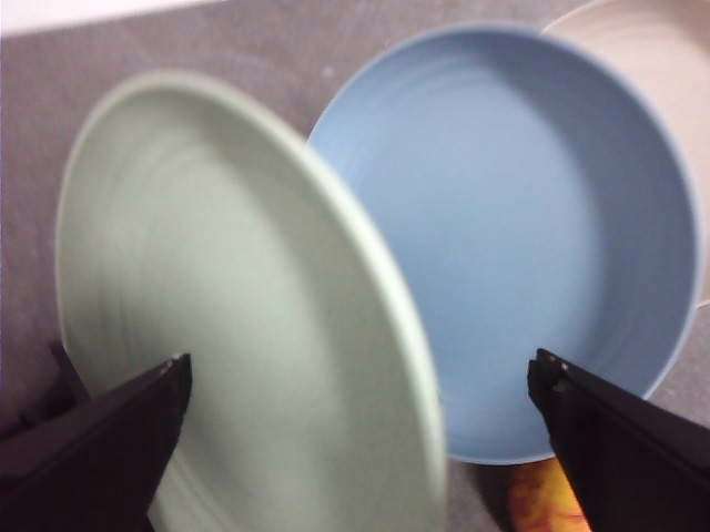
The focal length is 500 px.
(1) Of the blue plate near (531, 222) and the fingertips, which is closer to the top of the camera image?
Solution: The blue plate near (531, 222).
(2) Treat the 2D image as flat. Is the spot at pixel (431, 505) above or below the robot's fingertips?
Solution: Below.
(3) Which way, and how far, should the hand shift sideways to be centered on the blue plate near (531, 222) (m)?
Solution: 0.078 m to the right.
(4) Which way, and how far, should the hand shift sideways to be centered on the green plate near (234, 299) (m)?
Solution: 0.048 m to the left.
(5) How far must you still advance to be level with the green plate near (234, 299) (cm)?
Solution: 5.9 cm.
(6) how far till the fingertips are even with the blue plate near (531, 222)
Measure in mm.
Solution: 111 mm.
